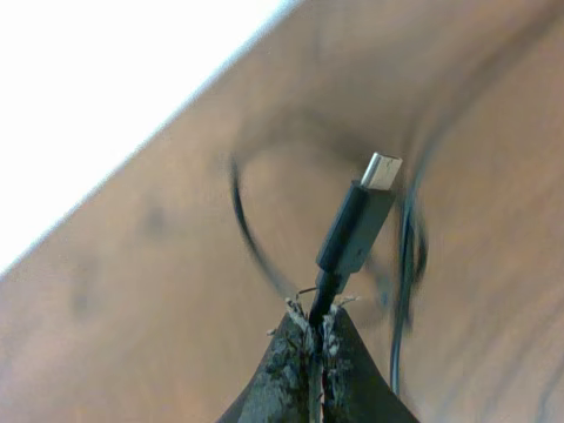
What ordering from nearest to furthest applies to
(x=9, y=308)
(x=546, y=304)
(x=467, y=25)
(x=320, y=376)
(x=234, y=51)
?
(x=320, y=376), (x=546, y=304), (x=467, y=25), (x=234, y=51), (x=9, y=308)

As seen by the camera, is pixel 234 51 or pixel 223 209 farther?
pixel 234 51

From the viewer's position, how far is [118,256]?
32.6 centimetres

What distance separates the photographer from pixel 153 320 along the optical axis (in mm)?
301

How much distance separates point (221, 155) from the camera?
12.12 inches

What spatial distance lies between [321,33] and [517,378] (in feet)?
0.889

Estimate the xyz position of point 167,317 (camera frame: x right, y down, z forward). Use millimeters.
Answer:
(-87, 81, 297)

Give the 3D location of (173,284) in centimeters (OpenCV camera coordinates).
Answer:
(-8.3, 5.7, 30.0)

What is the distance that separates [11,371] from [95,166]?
0.626 ft

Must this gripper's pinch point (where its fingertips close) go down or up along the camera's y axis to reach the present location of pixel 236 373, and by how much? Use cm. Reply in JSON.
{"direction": "down", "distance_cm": 7.8}

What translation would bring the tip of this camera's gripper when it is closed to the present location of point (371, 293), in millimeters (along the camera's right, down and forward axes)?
(52, 18, 149)

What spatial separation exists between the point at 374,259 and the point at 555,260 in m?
0.105

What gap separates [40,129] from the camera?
0.295 meters

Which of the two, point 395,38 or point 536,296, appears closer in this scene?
point 536,296

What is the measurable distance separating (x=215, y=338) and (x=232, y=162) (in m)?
0.133

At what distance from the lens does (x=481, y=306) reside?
21.9cm

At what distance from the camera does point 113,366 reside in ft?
1.004

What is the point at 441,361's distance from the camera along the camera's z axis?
0.725 feet

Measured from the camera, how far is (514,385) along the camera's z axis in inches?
8.06

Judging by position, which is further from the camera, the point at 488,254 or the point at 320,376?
the point at 488,254

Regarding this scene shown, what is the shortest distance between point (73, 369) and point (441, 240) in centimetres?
30.3

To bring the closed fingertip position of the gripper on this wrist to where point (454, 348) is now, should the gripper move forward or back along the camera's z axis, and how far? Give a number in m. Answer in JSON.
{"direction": "forward", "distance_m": 0.125}

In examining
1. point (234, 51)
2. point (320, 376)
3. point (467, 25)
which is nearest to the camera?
point (320, 376)

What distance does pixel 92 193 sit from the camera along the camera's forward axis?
350 millimetres

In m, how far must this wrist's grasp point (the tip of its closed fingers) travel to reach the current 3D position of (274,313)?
0.175

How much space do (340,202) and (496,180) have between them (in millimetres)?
101

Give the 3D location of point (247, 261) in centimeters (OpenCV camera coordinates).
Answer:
(-2.5, 3.6, 28.1)
